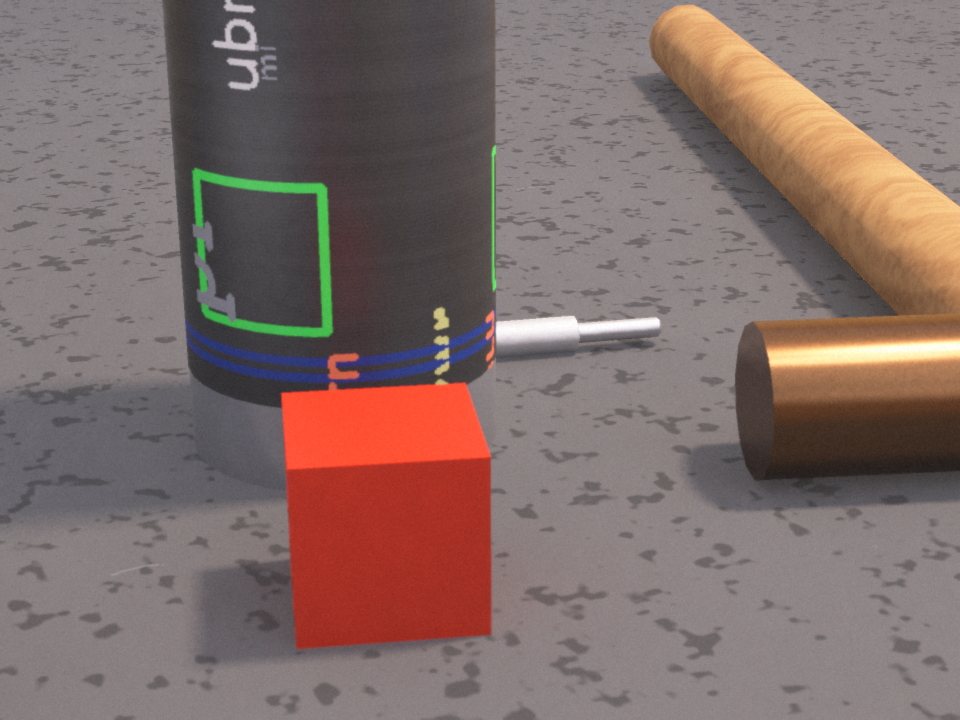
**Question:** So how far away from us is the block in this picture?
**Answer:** approx. 236 mm

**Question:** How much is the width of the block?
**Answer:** approx. 28 mm

